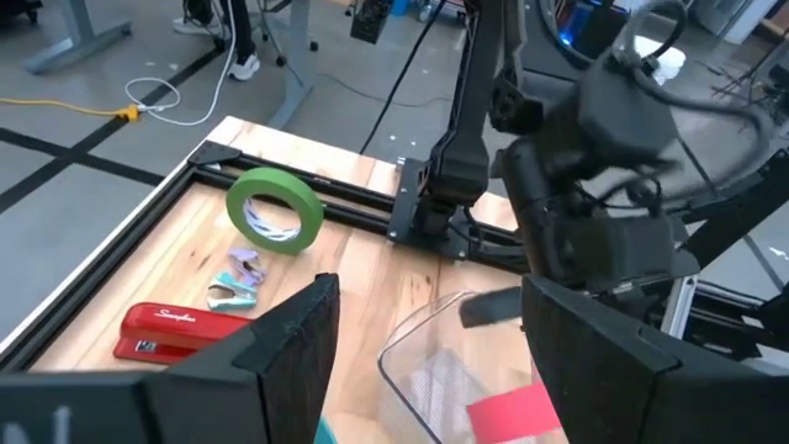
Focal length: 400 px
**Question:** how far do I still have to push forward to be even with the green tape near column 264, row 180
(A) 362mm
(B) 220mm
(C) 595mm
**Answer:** (A) 362mm

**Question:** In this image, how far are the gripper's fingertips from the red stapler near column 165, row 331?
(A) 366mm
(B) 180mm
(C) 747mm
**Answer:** (A) 366mm

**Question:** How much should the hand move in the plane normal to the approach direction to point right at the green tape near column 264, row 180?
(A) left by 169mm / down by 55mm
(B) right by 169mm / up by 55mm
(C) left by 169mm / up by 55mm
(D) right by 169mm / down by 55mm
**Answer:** (A) left by 169mm / down by 55mm

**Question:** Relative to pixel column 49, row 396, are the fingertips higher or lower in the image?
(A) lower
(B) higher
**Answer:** (B) higher

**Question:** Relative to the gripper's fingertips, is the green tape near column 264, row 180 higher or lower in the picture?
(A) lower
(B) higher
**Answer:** (B) higher

